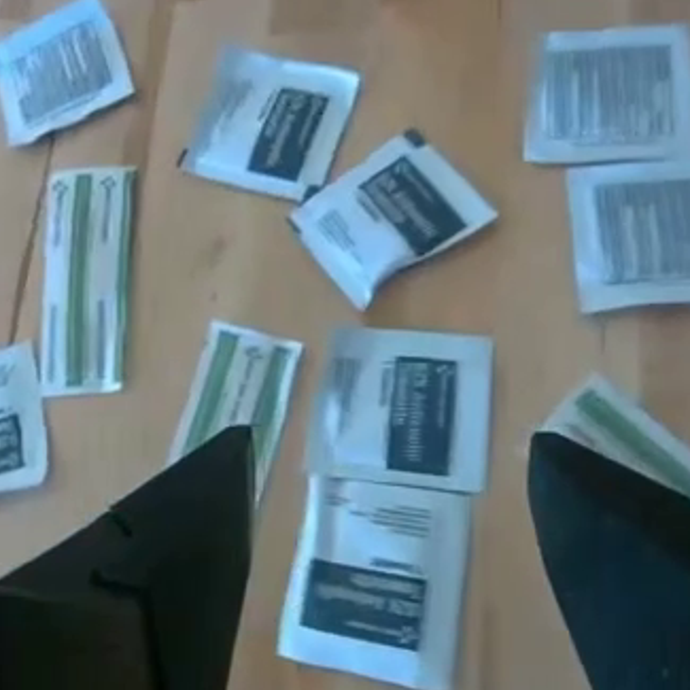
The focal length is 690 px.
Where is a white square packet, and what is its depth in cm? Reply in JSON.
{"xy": [667, 228], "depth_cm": 21.7}
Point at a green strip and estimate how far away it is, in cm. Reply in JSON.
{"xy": [226, 347], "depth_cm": 23.9}
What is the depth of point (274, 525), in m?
0.220
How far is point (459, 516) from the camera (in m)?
0.209
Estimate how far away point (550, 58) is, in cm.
24.1
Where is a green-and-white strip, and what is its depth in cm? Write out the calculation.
Location: (88, 230)
Edges: (79, 393), (92, 168)
Apparent size = sqrt((92 - 79)**2 + (393 - 168)**2) = 225 px
Physical size ~ 8.8 cm
Distance = focal length * physical size / apparent size = 690 * 8.8 / 225 = 27.0 cm
